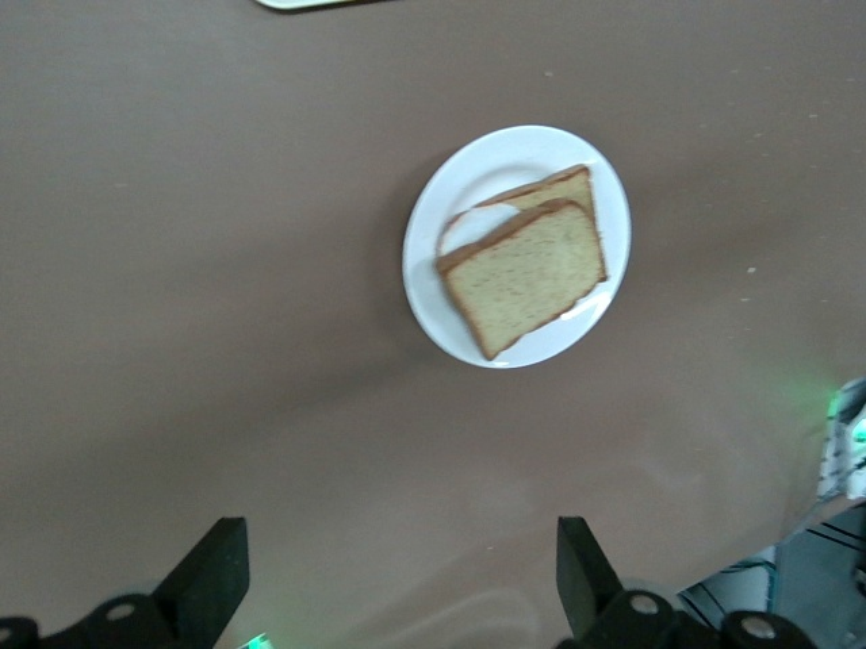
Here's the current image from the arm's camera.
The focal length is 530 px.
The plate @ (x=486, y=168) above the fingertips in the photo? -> yes
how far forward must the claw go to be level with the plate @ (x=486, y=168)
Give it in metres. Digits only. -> 0.302
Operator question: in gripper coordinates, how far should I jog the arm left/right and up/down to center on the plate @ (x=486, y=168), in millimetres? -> right by 52 / up by 176
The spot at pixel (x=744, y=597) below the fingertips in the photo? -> yes
